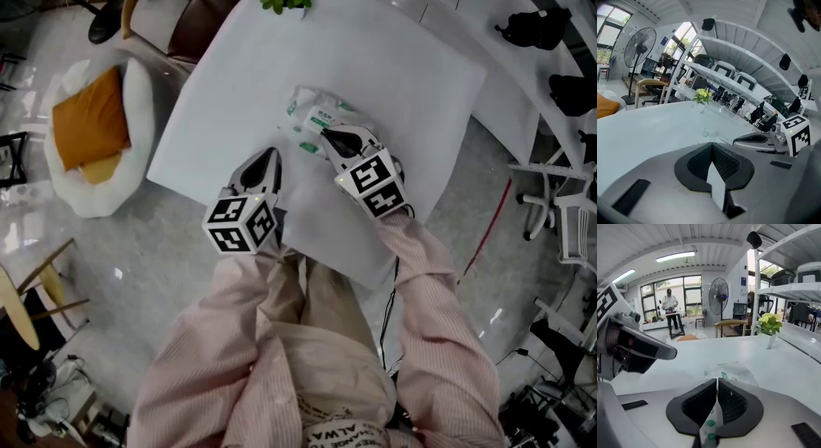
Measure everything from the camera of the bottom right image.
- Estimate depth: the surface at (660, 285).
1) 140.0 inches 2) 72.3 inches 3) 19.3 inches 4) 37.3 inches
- 1
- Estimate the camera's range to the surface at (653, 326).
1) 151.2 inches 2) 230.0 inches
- 1
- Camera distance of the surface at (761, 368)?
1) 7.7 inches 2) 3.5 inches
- 1
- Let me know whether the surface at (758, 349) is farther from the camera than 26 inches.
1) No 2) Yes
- 1
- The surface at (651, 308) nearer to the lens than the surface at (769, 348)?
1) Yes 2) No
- 2
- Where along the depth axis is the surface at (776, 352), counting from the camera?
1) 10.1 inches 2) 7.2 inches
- 1
